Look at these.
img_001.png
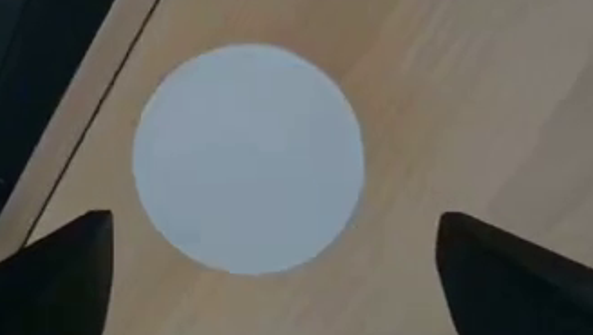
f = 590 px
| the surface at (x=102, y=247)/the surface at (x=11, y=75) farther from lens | The surface at (x=11, y=75). |
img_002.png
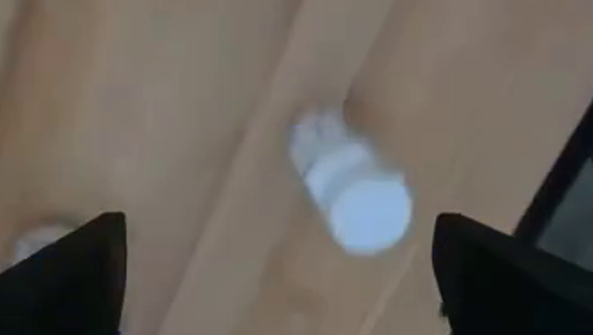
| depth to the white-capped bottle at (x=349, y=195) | 27.4 cm. |
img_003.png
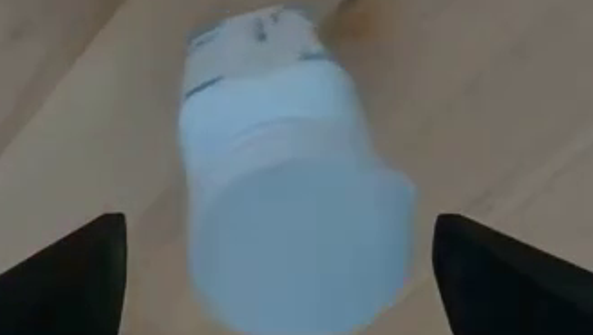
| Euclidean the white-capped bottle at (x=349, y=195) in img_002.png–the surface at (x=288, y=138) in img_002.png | 8.1 cm. |
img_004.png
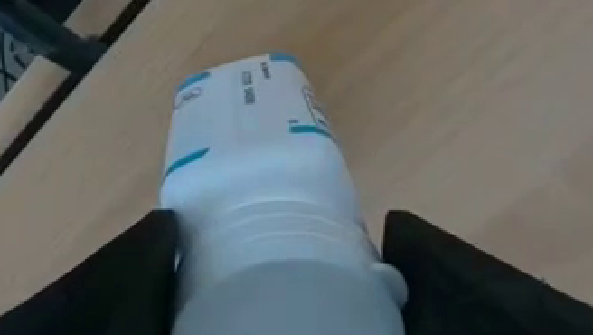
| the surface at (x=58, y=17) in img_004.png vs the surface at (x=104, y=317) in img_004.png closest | The surface at (x=104, y=317) in img_004.png. |
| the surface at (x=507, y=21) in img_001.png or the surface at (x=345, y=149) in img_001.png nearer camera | The surface at (x=345, y=149) in img_001.png. |
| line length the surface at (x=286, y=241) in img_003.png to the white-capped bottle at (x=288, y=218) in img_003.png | 0.4 cm. |
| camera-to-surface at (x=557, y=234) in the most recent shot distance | 18.2 cm. |
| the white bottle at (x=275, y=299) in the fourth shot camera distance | 8.8 cm. |
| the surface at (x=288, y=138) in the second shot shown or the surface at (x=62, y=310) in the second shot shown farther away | The surface at (x=288, y=138) in the second shot shown. |
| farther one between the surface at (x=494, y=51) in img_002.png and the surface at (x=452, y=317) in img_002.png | The surface at (x=494, y=51) in img_002.png. |
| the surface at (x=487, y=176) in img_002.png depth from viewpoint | 38.8 cm. |
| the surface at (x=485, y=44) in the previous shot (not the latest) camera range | 17.9 cm. |
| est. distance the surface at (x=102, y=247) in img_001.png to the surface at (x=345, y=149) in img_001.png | 4.6 cm. |
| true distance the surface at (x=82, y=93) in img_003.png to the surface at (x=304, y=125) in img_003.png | 9.2 cm. |
